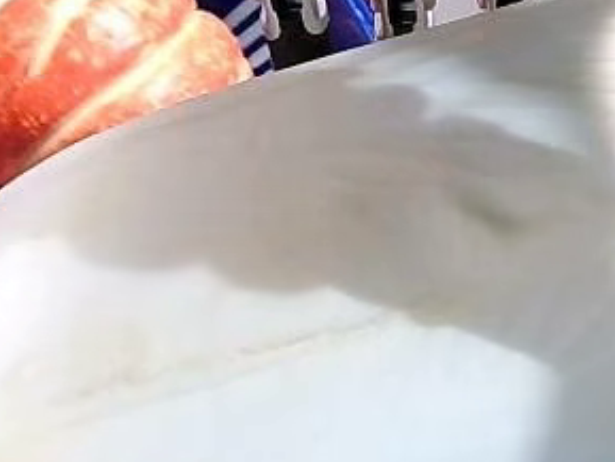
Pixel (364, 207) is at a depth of 0.107 metres.
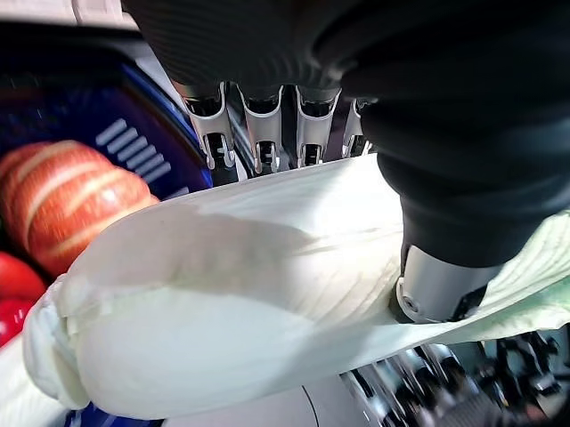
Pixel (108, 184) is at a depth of 0.306 metres.
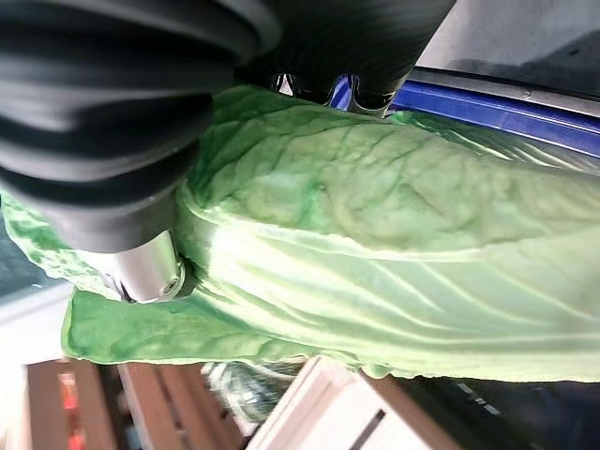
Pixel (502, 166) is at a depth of 0.074 metres.
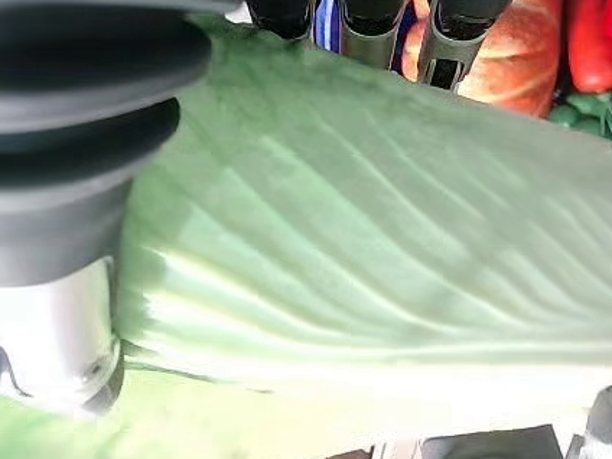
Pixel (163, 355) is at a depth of 0.094 metres.
